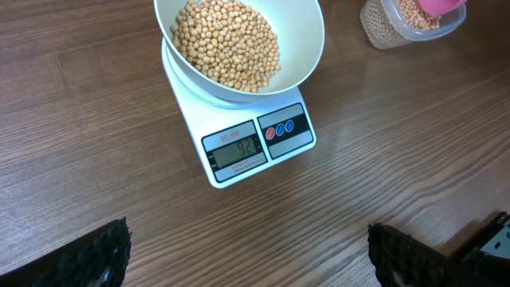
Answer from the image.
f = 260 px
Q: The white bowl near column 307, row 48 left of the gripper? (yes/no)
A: no
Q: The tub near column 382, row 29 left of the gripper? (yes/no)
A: no
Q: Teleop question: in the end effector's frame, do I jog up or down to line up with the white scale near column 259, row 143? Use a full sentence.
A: For pointing at the white scale near column 259, row 143, the required vertical shift in the gripper's frame is down.
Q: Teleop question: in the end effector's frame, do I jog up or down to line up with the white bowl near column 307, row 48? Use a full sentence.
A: To aim directly at the white bowl near column 307, row 48, the end effector must shift, in its own frame, up.
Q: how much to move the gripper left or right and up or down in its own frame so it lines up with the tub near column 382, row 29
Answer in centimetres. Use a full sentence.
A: The sideways and vertical offset from the gripper's axis to the tub near column 382, row 29 is 19.4 centimetres to the right and 5.8 centimetres up.
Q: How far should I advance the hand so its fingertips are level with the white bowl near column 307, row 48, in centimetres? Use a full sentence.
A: The axial distance from the jaws to the white bowl near column 307, row 48 is 22.9 centimetres.
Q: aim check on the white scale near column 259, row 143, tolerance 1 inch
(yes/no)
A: no
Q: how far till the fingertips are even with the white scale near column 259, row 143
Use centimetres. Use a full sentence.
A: Projected onto the approach axis, the distance from the fingertips to the white scale near column 259, row 143 comes to 21.1 centimetres.
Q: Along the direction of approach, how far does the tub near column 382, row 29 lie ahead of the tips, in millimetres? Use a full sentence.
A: In the gripper's forward direction, the gap from the tips to the tub near column 382, row 29 measures 359 millimetres.
